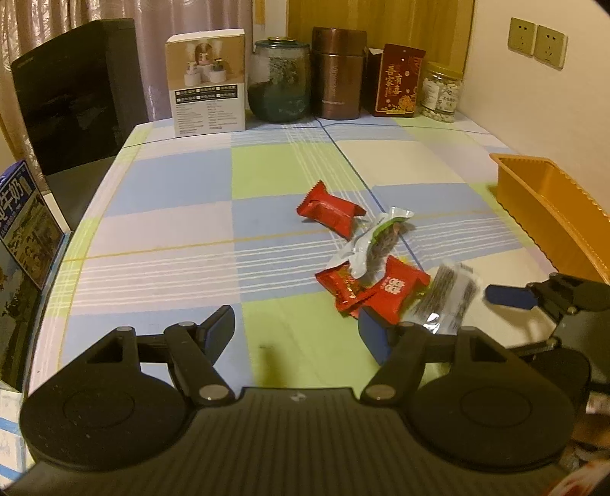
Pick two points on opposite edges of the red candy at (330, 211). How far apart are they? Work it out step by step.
Actual span ≈ 5.9 cm
Opposite edges: (306, 195), (351, 225)
Apparent span = √((351 - 306)² + (225 - 195)²) = 54 px
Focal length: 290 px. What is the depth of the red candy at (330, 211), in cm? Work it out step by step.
Depth = focal length · actual span / apparent span = 290 · 5.9 / 54 = 31.7 cm
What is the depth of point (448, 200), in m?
0.351
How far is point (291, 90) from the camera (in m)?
0.473
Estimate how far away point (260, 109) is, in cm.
50.1
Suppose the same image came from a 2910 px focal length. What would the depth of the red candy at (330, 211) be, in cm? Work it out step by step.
Depth = focal length · actual span / apparent span = 2910 · 5.9 / 54 = 317.9 cm
